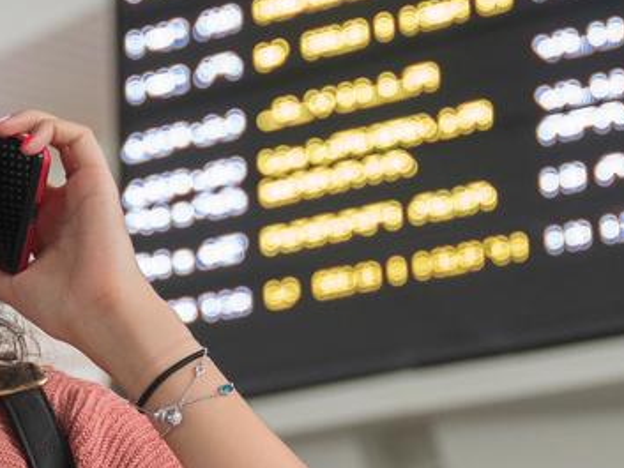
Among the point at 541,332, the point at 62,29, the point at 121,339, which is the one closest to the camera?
the point at 121,339

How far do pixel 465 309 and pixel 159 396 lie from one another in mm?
2156

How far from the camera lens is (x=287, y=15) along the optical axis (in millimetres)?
4258

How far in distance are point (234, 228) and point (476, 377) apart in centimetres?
58

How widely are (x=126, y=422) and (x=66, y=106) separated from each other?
639 centimetres

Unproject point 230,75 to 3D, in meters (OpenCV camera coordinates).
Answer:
(-0.16, -0.32, 4.29)

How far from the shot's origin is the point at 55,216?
1.91m

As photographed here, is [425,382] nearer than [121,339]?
No

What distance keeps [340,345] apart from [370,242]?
0.20 metres

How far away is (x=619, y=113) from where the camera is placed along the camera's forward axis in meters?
3.75

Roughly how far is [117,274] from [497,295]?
207 cm

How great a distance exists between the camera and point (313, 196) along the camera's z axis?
4.09 meters

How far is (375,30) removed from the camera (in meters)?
4.11

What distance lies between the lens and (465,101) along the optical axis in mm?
3956

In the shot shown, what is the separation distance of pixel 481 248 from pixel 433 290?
0.13m

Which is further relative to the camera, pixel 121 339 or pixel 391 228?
pixel 391 228

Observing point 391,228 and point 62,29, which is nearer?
point 391,228

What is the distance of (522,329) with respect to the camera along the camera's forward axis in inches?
150

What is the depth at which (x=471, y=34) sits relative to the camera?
3989 mm

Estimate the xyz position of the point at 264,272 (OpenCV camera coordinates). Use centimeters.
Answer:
(-9, 7, 412)

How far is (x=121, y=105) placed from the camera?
14.6 ft

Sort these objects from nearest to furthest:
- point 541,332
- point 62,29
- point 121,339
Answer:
point 121,339, point 541,332, point 62,29

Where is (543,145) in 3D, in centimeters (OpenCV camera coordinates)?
(41, -16, 383)
